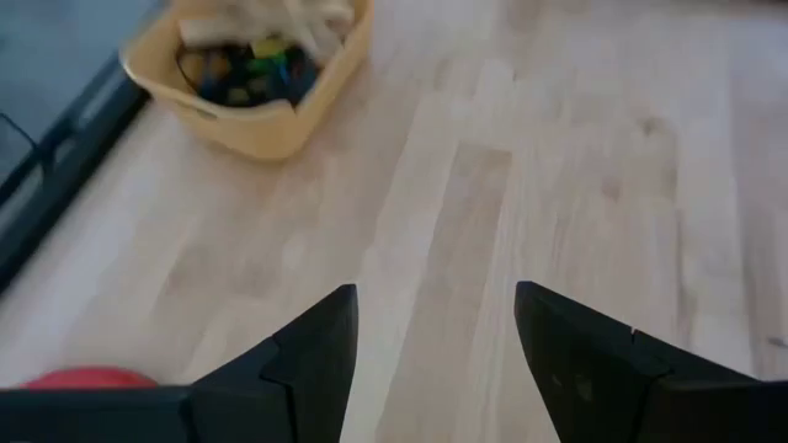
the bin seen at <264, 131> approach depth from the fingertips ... 0.204 m
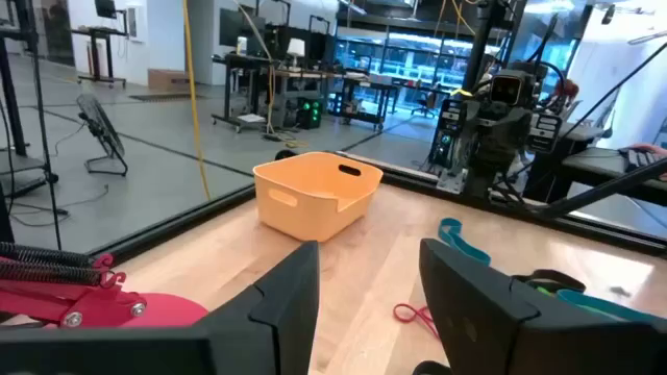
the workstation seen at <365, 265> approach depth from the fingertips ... 0.280 m
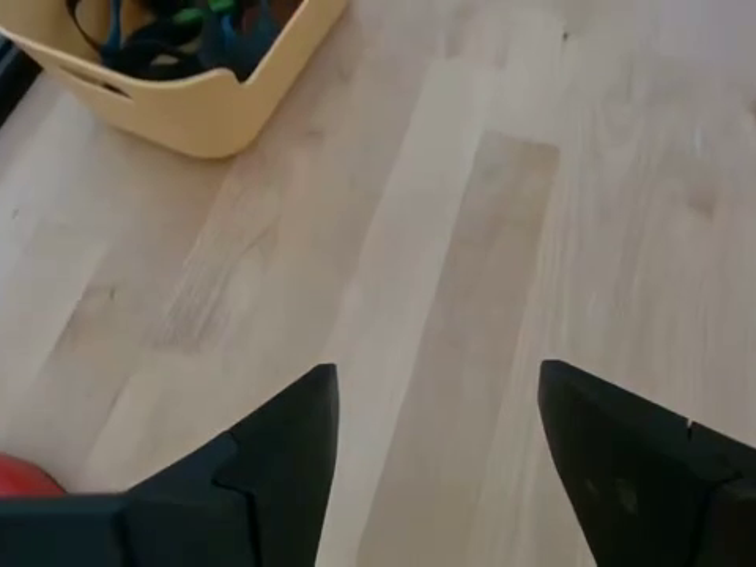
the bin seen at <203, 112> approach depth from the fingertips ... 0.176 m
